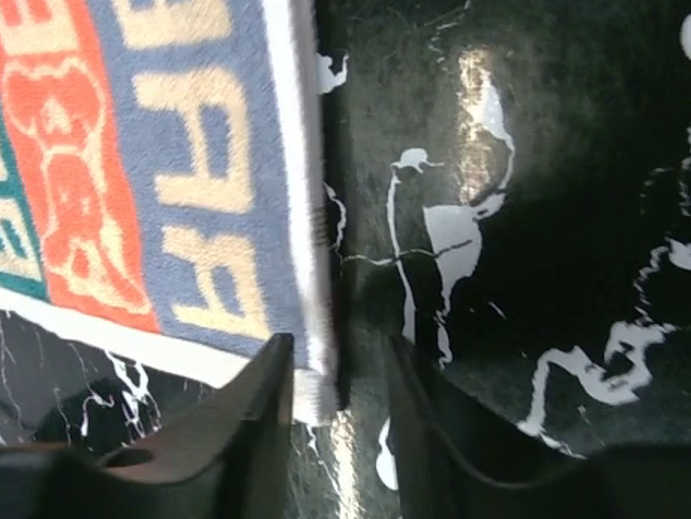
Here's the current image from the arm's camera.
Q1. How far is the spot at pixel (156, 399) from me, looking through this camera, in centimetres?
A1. About 23.2 centimetres

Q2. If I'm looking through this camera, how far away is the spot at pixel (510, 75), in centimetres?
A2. About 11.2 centimetres

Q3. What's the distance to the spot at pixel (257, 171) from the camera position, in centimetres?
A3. About 14.8 centimetres

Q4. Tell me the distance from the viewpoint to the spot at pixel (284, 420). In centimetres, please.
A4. About 11.6 centimetres

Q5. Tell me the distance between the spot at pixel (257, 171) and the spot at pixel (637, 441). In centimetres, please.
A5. About 10.7 centimetres

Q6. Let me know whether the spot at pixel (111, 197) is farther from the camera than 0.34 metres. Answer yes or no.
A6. No

